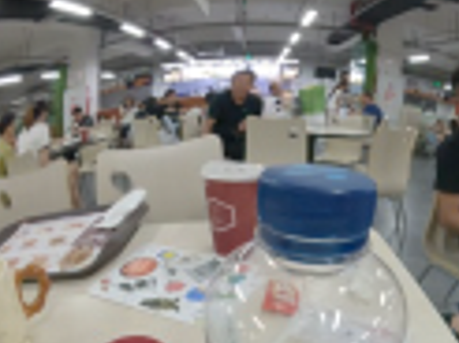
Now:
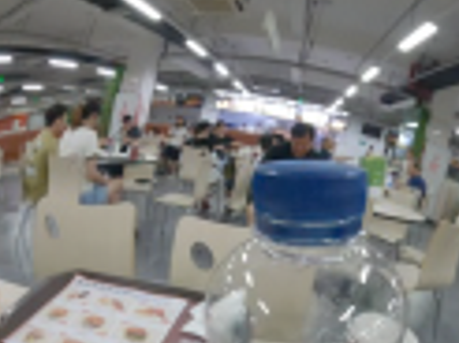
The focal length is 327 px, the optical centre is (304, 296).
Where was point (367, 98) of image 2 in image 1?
[314, 42]
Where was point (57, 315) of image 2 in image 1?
[5, 249]
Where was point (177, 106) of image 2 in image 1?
[126, 88]
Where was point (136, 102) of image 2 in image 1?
[84, 95]
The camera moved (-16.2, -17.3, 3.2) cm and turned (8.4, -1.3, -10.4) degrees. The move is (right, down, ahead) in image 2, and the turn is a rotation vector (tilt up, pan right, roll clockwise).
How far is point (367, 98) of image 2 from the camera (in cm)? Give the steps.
In image 1: (314, 42)
Lens distortion: too large to triangulate
Depth ~ 647.9 cm
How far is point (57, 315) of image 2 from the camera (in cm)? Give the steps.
In image 1: (5, 249)
Lens distortion: too large to triangulate
Depth ~ 44.7 cm
